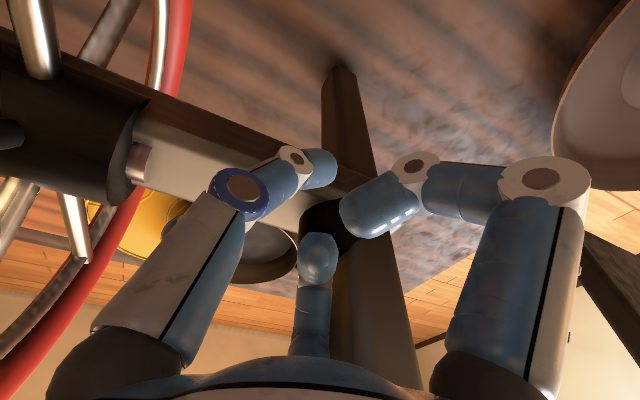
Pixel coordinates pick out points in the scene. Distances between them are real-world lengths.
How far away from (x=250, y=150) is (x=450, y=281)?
8.252ft

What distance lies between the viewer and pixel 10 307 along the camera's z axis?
2346 mm

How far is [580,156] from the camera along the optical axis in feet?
1.305

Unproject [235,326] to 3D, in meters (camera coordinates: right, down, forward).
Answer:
(-0.933, 1.396, 3.050)

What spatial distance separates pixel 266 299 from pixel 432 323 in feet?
5.940

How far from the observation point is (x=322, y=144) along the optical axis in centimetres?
26.0

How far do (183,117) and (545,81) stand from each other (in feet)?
1.390

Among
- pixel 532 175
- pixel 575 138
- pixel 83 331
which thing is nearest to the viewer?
pixel 532 175

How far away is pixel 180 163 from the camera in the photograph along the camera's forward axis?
0.474 feet

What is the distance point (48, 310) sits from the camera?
188 millimetres

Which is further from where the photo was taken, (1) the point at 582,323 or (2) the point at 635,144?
(1) the point at 582,323

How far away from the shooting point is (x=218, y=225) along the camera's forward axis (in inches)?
2.73

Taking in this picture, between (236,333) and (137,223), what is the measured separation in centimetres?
291.7

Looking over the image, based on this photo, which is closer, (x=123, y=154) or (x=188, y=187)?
(x=123, y=154)

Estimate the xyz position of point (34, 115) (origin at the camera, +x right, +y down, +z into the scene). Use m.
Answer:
(-0.112, -0.033, 0.108)

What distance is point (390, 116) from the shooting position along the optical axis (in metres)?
0.384

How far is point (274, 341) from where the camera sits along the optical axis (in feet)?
10.388

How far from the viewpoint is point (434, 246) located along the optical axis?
614 mm

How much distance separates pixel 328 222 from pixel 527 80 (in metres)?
0.360

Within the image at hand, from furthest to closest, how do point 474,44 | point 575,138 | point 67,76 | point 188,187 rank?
point 575,138 > point 474,44 > point 188,187 > point 67,76

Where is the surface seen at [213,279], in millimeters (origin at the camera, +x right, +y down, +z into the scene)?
(-24, 18, 62)

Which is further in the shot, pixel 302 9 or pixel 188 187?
pixel 302 9

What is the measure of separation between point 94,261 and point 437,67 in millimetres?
405
